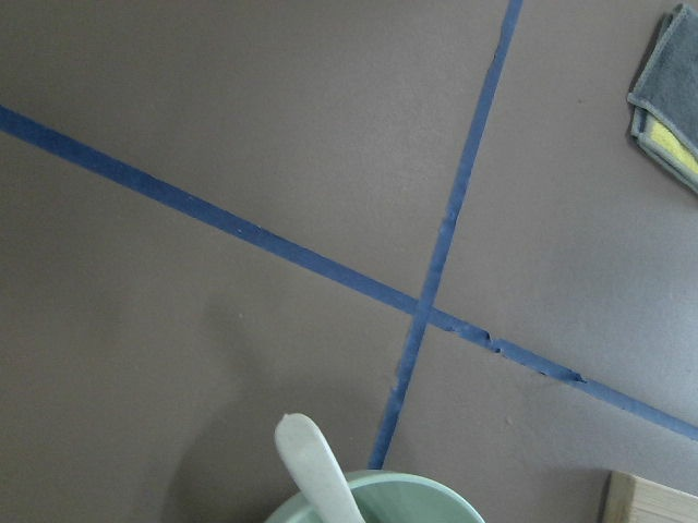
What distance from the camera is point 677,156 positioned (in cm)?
38.6

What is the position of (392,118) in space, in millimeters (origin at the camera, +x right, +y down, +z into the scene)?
(25, -85, 296)

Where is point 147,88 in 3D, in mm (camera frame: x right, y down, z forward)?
(-96, -84, 242)

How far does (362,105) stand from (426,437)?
0.194m

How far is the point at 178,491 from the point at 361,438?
9.5 cm

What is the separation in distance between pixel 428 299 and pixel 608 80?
22.6cm

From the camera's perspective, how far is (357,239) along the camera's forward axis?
28.2 cm

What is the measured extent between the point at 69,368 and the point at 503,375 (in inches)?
9.40

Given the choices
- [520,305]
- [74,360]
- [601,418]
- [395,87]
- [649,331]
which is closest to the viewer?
[74,360]

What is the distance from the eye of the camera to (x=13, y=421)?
212mm

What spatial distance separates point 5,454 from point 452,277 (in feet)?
0.778

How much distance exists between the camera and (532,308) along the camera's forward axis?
12.95 inches

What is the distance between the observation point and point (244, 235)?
257mm

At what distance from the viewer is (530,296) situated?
0.329 m

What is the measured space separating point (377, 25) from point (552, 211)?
16.5 centimetres

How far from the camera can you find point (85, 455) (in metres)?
0.222

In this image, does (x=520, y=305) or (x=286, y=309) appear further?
(x=520, y=305)

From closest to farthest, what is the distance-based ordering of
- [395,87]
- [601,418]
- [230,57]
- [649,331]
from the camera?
1. [230,57]
2. [395,87]
3. [601,418]
4. [649,331]

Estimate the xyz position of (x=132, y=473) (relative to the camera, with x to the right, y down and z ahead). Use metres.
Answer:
(-0.098, 0.095, 0.229)

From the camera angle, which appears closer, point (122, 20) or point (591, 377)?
point (122, 20)

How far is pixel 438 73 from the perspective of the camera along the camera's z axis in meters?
0.311

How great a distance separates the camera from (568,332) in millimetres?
340
